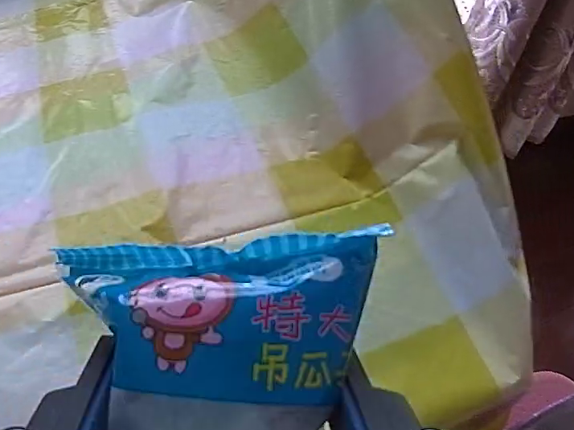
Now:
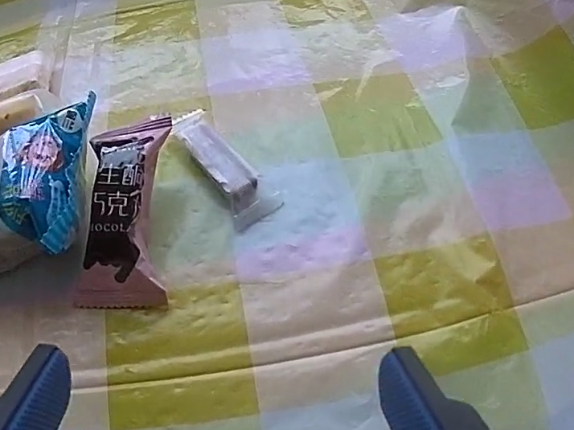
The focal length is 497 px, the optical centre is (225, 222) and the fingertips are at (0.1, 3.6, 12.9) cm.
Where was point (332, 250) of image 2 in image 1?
[24, 215]
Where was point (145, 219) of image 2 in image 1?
out of view
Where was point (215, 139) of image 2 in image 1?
out of view
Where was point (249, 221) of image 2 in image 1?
out of view
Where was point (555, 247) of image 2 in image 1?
[237, 195]
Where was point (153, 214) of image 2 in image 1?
out of view
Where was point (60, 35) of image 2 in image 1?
out of view
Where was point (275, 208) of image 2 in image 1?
out of view
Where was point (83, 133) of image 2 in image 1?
out of view
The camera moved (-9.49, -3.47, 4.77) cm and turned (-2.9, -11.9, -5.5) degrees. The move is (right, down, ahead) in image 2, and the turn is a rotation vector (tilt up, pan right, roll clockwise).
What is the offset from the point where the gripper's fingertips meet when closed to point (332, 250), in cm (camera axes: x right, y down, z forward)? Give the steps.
Same point in image 1: (24, 215)
Lens distortion: too large to triangulate
Depth ≈ 20.4 cm
Right of the camera = (x - centre x) * depth / focal length = (332 - 225) * 20.4 / 497 = 4.4 cm
Down from the camera = (y - centre y) * depth / focal length = (250 - 222) * 20.4 / 497 = 1.1 cm
From the fingertips = (right, down, depth) - fingertips = (4.4, 1.1, 20.4) - (0.1, 3.6, 12.9) = (4.3, -2.5, 7.5) cm
Between the fingers? no
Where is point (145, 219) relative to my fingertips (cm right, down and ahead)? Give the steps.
Same point in image 1: out of view, so can't triangulate
Depth ≈ 20.2 cm
Right of the camera = (x - centre x) * depth / focal length = (145 - 225) * 20.2 / 497 = -3.3 cm
Down from the camera = (y - centre y) * depth / focal length = (219 - 222) * 20.2 / 497 = -0.1 cm
From the fingertips = (right, down, depth) - fingertips = (-3.3, -0.1, 20.2) - (0.1, 3.6, 12.9) = (-3.4, -3.7, 7.3) cm
Between the fingers? no
